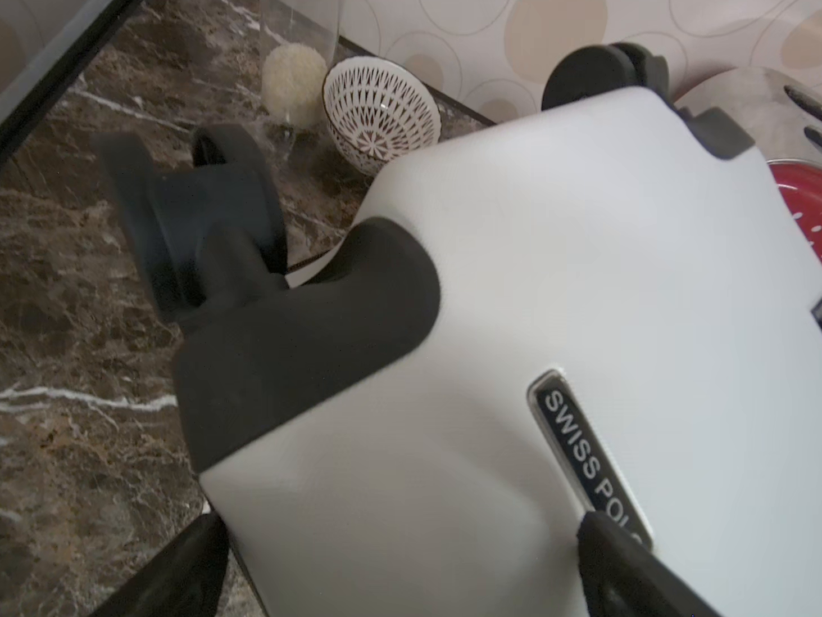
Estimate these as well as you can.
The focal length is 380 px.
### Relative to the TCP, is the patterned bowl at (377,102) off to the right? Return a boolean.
False

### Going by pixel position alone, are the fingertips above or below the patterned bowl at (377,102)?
Below

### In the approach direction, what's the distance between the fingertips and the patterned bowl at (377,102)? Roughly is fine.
About 37 centimeters

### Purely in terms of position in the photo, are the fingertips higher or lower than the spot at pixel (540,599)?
Higher

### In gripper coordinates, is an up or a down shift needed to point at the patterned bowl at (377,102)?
Up

